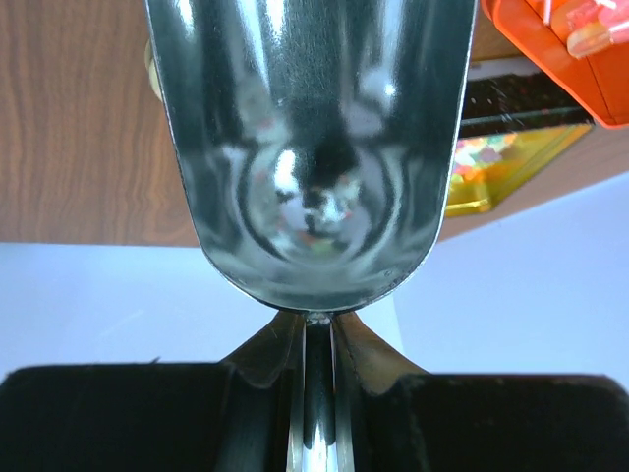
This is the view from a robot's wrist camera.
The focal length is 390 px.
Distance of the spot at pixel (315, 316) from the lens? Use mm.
101 millimeters
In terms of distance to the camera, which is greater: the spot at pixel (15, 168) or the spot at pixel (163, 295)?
The spot at pixel (163, 295)
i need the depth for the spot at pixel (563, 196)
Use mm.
579 millimeters
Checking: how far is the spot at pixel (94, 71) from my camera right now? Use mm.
212 millimeters
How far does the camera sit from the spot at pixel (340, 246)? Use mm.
97 millimeters
